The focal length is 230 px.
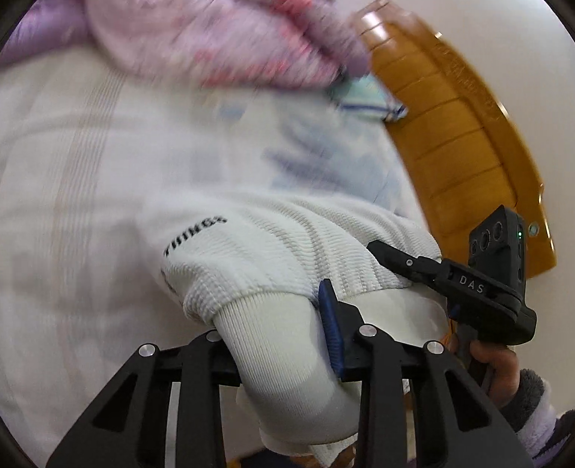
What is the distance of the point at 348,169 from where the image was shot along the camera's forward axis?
52.1cm

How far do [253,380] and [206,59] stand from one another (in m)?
0.473

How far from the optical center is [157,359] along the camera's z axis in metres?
0.069

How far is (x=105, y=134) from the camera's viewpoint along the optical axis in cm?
23.9

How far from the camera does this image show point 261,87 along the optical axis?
451mm

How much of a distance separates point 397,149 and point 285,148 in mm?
702

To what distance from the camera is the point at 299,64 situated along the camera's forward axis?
41.7 cm

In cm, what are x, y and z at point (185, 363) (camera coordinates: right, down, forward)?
(-3.9, 4.9, 7.0)

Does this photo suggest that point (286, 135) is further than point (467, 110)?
No

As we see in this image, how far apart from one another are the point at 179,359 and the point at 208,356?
0.012 metres

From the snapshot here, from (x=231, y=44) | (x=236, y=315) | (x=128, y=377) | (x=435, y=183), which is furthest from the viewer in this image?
(x=435, y=183)

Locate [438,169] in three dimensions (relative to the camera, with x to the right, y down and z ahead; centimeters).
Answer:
(60.7, -25.8, 75.1)

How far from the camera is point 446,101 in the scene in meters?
0.679

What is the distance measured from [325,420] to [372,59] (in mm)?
1370

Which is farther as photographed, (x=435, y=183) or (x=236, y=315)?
(x=435, y=183)

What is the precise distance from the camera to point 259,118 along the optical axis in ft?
1.343

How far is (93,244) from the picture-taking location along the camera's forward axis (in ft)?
0.637

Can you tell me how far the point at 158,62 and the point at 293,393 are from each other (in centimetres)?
49.4

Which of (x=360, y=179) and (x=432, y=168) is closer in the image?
(x=360, y=179)

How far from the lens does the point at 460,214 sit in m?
0.693

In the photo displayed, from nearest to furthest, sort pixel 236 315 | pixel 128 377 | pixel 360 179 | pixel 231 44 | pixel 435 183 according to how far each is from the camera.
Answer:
pixel 128 377, pixel 236 315, pixel 231 44, pixel 360 179, pixel 435 183

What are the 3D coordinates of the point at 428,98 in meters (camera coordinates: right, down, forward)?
(0.620, -0.599, 0.737)
